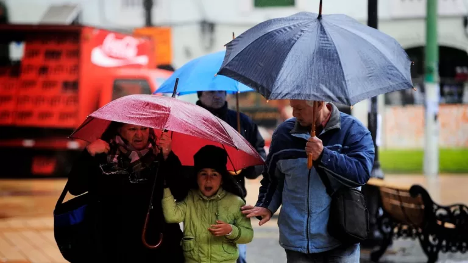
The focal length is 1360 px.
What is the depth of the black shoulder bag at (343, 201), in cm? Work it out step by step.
Edge pixels: (317, 167), (364, 240)
Real size ≈ 44.9 cm
Apparent size = √((364 - 317)² + (240 - 167)²) = 87 px
Depth = focal length · real size / apparent size = 1360 · 44.9 / 87 = 701.9 cm
